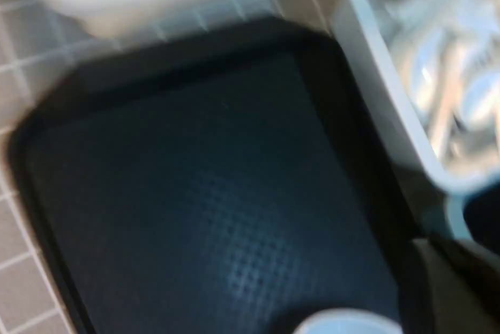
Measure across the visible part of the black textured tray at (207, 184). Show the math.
True size ~ 31.6 cm
Opposite edges: (40, 241), (384, 155)
Size in pixels = sqrt((384 - 40)**2 + (241 - 155)**2) = 355 px
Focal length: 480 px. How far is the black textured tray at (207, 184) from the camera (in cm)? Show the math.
Depth = focal length * true size / size in pixels = 480 * 31.6 / 355 = 42.7 cm
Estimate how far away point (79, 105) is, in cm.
38.8
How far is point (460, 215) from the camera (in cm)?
40.2
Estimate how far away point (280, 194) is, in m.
0.445
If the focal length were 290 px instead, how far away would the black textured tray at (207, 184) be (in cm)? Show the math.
Depth = focal length * true size / size in pixels = 290 * 31.6 / 355 = 25.8 cm
